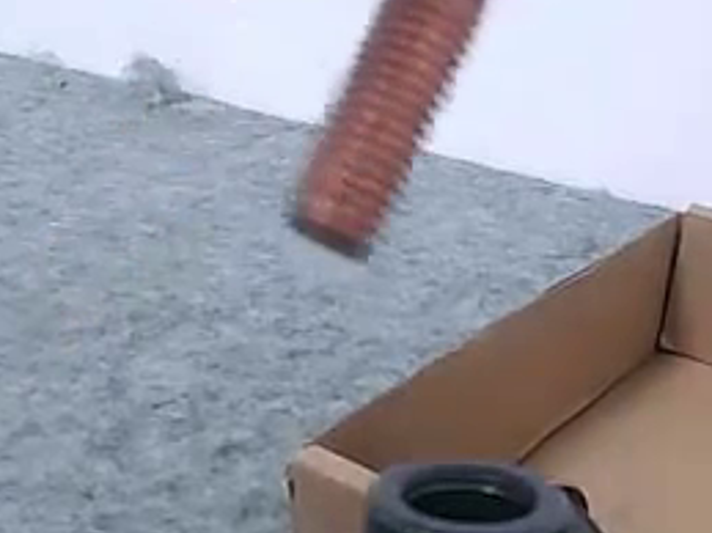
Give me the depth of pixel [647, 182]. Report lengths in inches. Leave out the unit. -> 17.9
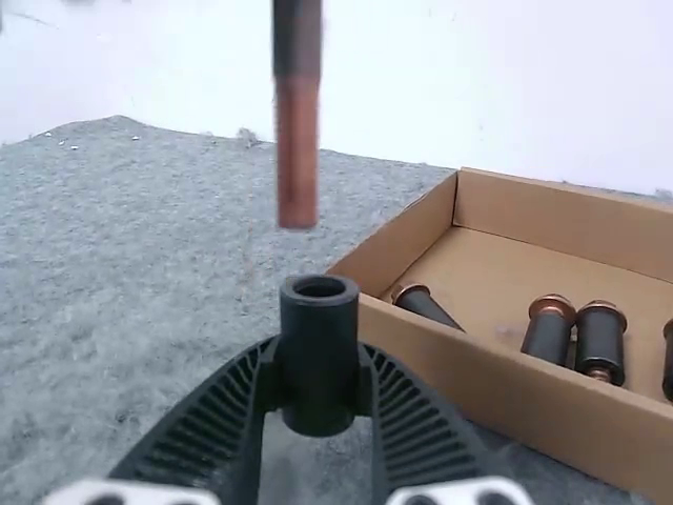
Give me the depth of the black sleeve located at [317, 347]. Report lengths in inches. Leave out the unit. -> 4.3
